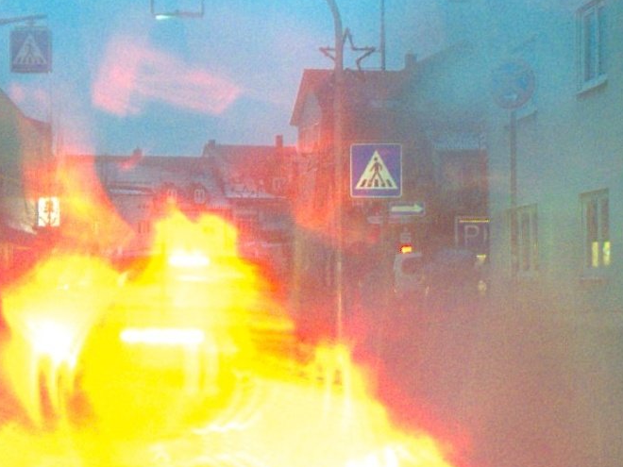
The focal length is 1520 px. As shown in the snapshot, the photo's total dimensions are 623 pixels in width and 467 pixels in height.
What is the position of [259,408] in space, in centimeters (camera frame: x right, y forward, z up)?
(-15, 436, -48)

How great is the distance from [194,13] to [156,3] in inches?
23.3

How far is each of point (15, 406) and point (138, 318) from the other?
491mm

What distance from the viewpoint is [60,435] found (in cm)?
428

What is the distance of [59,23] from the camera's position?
28258 mm

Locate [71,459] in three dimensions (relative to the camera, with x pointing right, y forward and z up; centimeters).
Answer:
(-67, 422, -61)

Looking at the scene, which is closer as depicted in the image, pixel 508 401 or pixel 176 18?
pixel 508 401

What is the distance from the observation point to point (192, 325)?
4668 mm

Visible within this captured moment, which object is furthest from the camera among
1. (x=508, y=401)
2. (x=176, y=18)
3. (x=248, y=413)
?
(x=176, y=18)

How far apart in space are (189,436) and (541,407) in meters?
11.6

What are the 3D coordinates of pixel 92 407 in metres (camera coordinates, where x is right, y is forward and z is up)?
(-0.63, 4.33, -0.47)

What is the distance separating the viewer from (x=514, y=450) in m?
12.3

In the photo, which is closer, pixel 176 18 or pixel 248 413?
pixel 248 413

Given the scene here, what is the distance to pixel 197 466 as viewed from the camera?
13.9 ft

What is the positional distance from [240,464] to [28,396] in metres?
0.67

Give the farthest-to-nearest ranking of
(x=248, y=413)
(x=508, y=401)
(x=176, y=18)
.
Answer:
(x=176, y=18) > (x=508, y=401) > (x=248, y=413)

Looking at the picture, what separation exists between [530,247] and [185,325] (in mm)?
23560

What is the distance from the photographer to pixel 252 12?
22.4m

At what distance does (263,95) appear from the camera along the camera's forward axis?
2222 cm

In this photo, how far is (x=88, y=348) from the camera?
4.66 metres

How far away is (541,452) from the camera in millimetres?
12164

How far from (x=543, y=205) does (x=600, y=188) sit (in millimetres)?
2931
